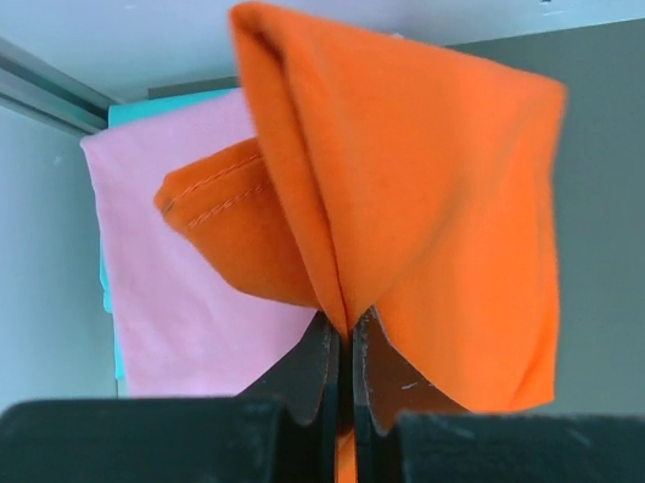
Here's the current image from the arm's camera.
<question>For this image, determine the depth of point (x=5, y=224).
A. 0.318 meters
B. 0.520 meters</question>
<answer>A</answer>
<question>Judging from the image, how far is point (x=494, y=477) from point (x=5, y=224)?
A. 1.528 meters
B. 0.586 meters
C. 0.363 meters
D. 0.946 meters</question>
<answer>C</answer>
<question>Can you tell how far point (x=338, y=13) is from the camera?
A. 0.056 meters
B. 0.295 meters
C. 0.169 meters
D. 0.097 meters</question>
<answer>B</answer>
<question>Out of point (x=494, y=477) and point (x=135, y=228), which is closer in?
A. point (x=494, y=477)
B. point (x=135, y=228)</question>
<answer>A</answer>
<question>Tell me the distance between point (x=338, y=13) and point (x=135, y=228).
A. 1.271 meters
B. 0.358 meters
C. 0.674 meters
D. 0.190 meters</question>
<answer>D</answer>
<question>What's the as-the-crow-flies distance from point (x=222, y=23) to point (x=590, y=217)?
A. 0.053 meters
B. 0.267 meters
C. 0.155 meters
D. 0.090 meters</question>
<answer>B</answer>
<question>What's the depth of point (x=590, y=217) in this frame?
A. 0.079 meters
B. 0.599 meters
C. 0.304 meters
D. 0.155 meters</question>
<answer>C</answer>
